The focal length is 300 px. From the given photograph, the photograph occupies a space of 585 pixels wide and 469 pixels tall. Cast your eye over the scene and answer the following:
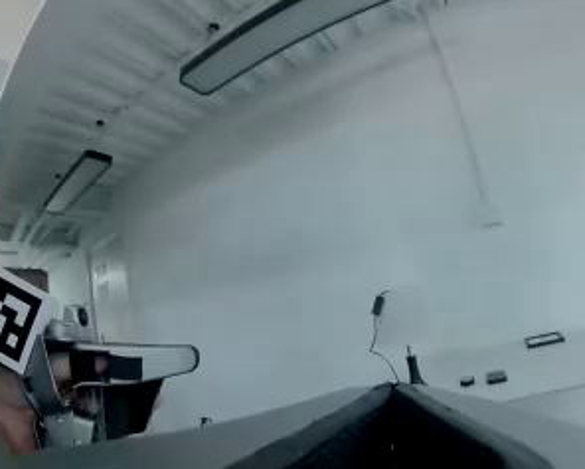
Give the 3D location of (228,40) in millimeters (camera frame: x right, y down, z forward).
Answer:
(-322, -827, 1229)

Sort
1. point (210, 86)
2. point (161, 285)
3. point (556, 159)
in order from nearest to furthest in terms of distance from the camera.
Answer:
1. point (556, 159)
2. point (210, 86)
3. point (161, 285)

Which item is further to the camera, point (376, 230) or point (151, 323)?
point (151, 323)

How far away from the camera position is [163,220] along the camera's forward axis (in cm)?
252.5

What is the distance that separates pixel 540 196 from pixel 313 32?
1.235 meters

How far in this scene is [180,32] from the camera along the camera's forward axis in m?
1.535

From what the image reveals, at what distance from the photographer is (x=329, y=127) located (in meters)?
1.648

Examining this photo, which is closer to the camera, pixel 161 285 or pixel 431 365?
pixel 431 365

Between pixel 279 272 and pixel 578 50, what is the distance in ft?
6.583

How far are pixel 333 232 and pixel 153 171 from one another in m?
1.936

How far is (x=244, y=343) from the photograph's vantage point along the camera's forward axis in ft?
6.226

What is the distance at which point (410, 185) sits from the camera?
1.341 m

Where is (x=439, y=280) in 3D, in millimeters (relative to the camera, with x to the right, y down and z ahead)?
(652, 209, 1218)

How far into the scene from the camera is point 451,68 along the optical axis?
126.1 centimetres

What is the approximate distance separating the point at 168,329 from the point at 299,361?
50.07 inches

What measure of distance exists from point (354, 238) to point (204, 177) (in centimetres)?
129.0

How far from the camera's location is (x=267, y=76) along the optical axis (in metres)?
1.953

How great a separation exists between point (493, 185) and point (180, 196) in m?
2.173

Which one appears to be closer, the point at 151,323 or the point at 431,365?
the point at 431,365

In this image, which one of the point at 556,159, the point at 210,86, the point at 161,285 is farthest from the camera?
the point at 161,285

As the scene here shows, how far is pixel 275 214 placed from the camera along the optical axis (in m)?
1.808

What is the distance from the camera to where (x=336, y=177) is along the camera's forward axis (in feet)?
5.203

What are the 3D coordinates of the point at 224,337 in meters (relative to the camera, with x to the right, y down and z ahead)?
(-0.473, 0.670, 2.006)
